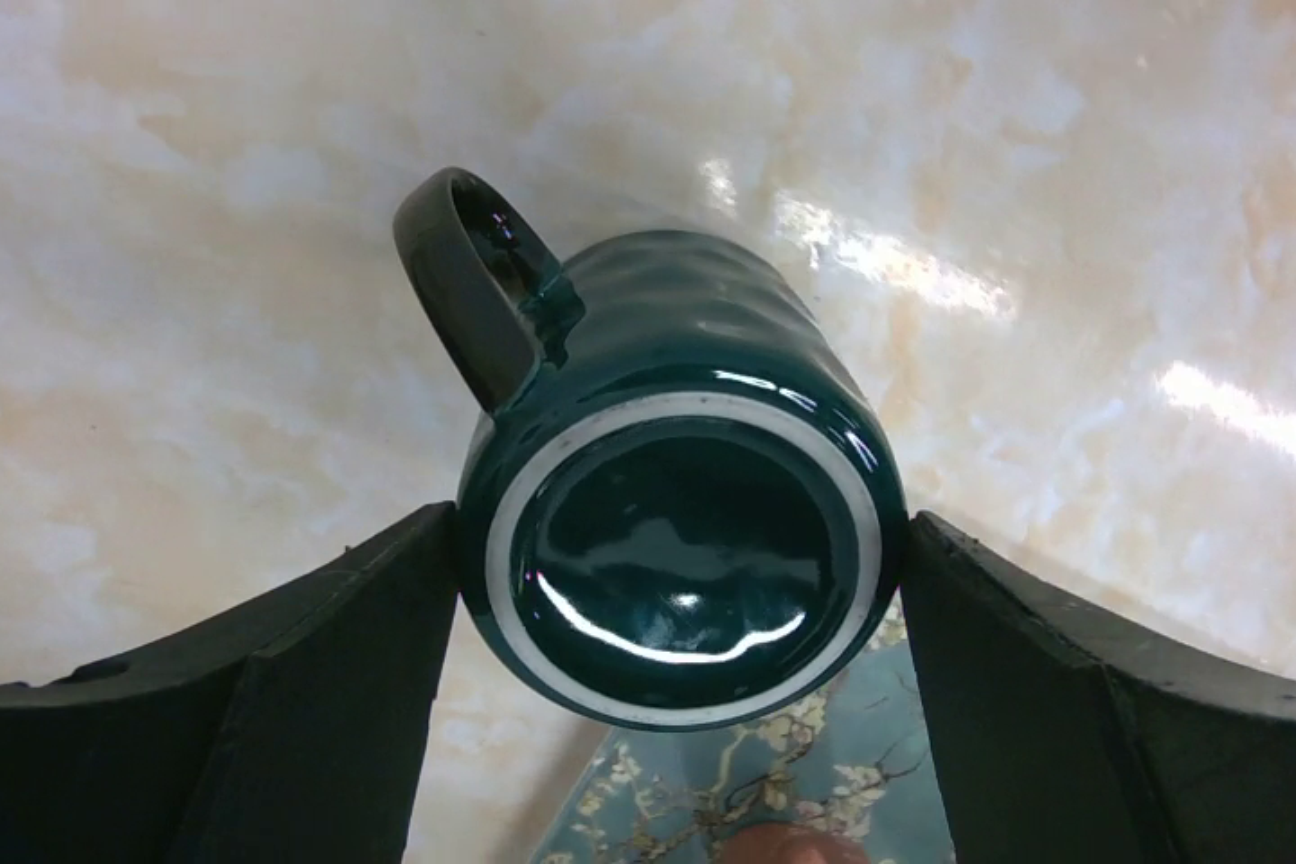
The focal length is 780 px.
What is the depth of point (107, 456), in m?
0.211
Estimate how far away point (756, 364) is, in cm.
12.1
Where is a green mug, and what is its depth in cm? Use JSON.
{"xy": [681, 508], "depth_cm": 12.8}
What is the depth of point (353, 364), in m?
0.205
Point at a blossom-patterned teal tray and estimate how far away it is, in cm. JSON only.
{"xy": [823, 765], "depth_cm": 26.2}
